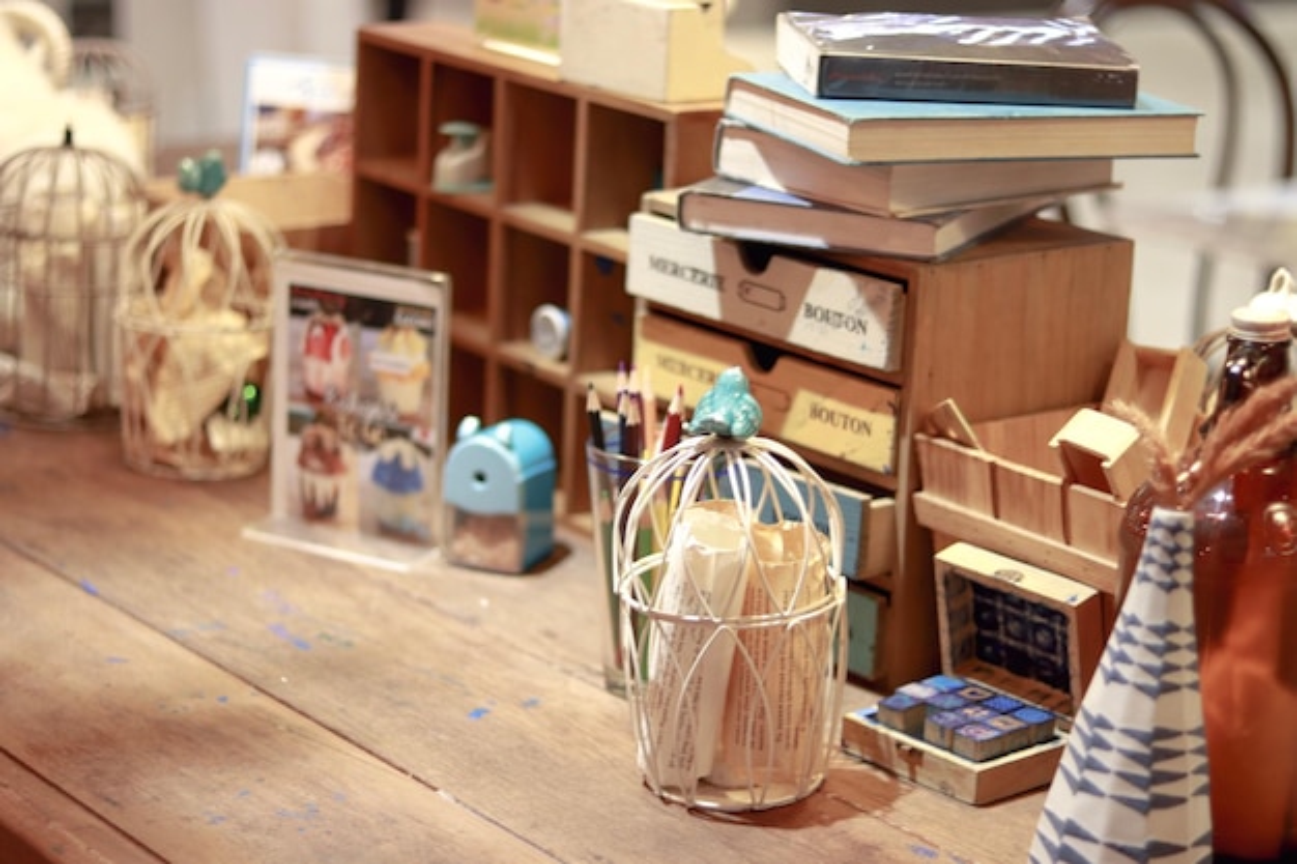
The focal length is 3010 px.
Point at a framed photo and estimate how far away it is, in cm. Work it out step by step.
Position in the image: (357, 409)
Edges: (357, 264), (357, 558)
Span in the image = 558 - 264 = 294 px
Physical span ~ 16.4 cm
Depth = focal length * physical span / span in the image = 3010 * 16.4 / 294 = 167.9 cm
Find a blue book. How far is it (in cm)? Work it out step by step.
Position in the image: (960, 125)
Edges: (728, 112), (1196, 137)
Span in the image = sqrt((1196 - 728)**2 + (137 - 112)**2) = 469 px
Physical span ~ 23.2 cm
Depth = focal length * physical span / span in the image = 3010 * 23.2 / 469 = 148.9 cm
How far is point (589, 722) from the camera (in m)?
1.484
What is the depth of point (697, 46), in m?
1.655
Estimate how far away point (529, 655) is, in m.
1.559
